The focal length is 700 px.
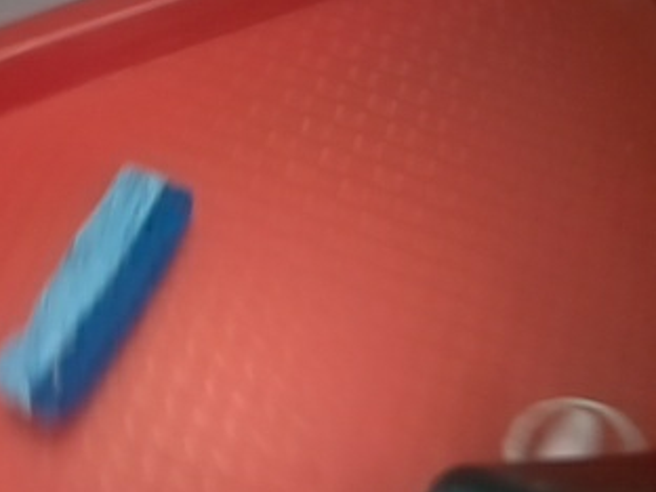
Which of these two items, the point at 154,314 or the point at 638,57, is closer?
the point at 154,314

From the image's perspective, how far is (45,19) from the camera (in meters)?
0.207

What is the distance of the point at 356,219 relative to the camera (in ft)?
0.705

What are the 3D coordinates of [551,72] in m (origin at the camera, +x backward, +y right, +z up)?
(-0.251, 0.073, 0.057)

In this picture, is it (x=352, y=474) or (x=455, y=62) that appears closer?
(x=352, y=474)

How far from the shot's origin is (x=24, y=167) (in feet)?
0.646

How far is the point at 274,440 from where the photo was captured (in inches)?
7.29

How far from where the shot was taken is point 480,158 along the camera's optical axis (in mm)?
232

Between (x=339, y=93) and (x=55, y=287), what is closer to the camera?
(x=55, y=287)

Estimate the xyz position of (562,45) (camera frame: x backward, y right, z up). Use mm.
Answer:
(-256, 78, 67)

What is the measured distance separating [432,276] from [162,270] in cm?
7.9

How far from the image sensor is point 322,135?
22.3 centimetres

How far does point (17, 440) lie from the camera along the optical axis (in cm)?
16.9

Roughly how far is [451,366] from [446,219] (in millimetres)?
45

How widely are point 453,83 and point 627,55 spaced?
0.216 ft

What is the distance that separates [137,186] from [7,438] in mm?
78

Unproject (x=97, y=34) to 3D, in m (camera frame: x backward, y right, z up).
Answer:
(-0.210, -0.069, 0.066)

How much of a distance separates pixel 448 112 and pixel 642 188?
66 millimetres

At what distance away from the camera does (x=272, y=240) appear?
0.206 m

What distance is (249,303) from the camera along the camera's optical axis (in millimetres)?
198

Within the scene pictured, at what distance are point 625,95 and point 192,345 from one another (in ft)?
0.550
